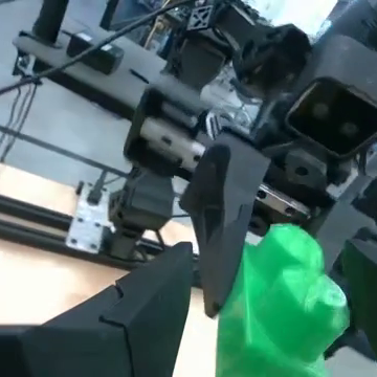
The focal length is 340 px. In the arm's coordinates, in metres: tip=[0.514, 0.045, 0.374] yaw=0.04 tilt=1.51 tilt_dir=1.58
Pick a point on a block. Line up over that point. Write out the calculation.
Block: at (280, 288)
Going straight down, the gripper lands at: (233, 298)
Offset right in the image ≈ 0.009 m
Offset up in the image ≈ -0.005 m, ignoring height (the point only appears above the landing spot because of the viewpoint)
Image right, in the arm's axes = (cos(yaw), sin(yaw)) = (cos(0.04), sin(0.04)) = (0.999, 0.040)
Image up, in the arm's axes = (-sin(yaw), cos(yaw)) = (-0.040, 0.999)
Move = offset right × image right + offset up × image up = 0.009 × (0.999, 0.040) + (-0.005) × (-0.040, 0.999) = (0.009, -0.005) m
New position = tip + move = (0.514, 0.045) + (0.009, -0.005) = (0.523, 0.040) m
Length of the move = √(0.009² + (-0.005)²) = 0.010 m
Lined up already (within 0.02 m)? 0.010 < 0.02, so yes
